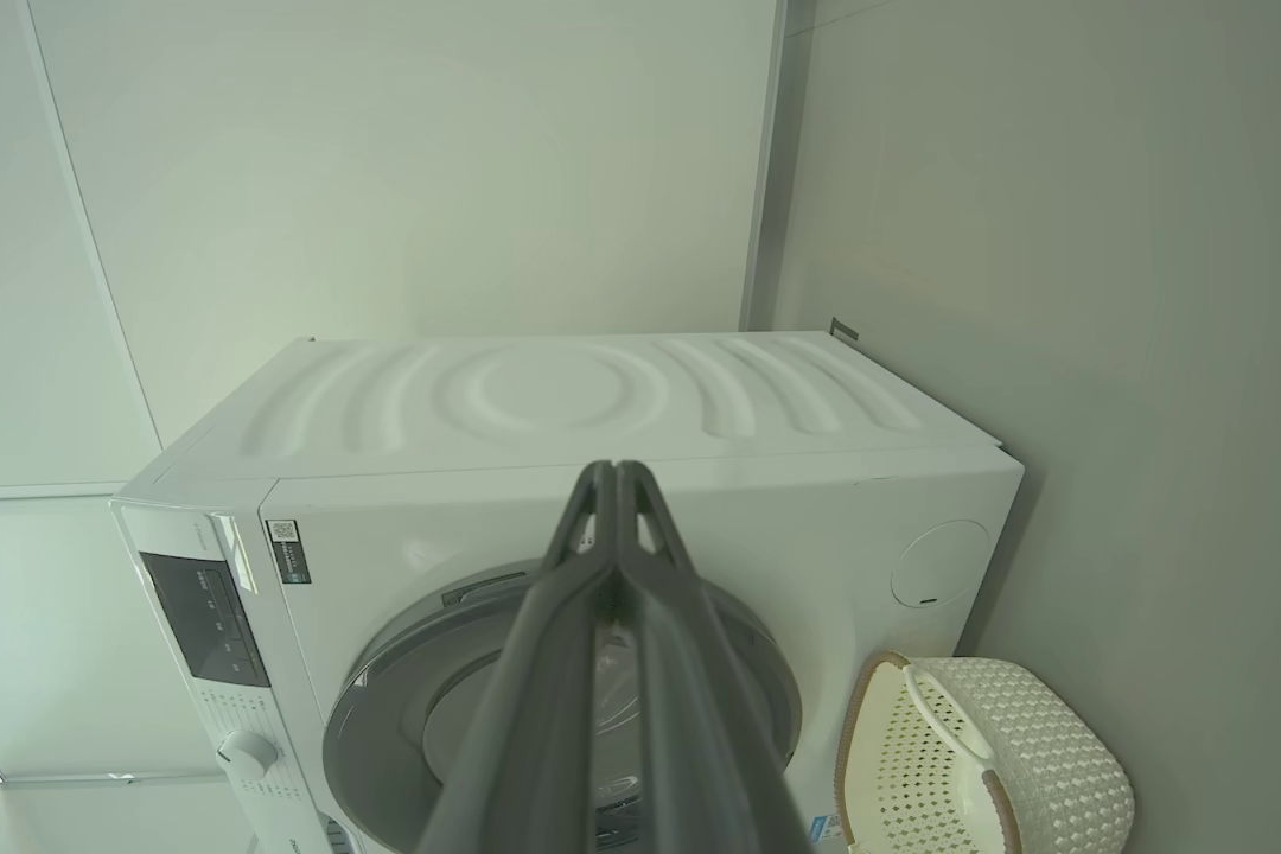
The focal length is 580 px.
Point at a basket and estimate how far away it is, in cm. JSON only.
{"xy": [930, 763], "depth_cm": 66.6}
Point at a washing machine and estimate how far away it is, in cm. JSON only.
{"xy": [339, 520], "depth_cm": 46.9}
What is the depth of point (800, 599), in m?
0.57
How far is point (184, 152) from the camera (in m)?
0.87
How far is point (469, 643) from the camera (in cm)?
52.8
